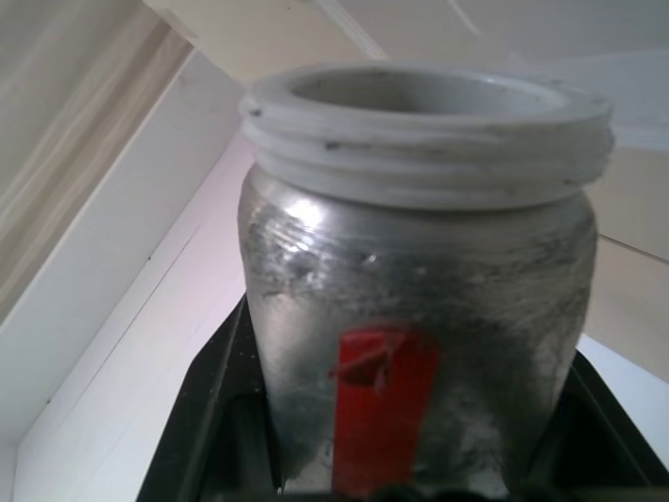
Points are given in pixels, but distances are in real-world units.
Q: How distant is the point at (178,416) from the point at (363,352)? Tell me briefly.
A: It comes to 2.7 centimeters.
Q: So how far away from us is the point at (633,429) in this picture? Tell me briefly.
A: Depth: 6.1 centimeters.
Q: Which one is less deep in the scene, the point at (37,30) or the point at (363,352)? Tell me briefly.
A: The point at (363,352) is nearer the lens.
Q: How far from the camera would you say the point at (464,469) is? Tell me briefly.
A: Estimated at 6.1 centimeters.
Q: What's the spatial distance between the point at (469,485) and the point at (531,472)? Tell me briefly.
A: Estimated: 1.1 centimeters.
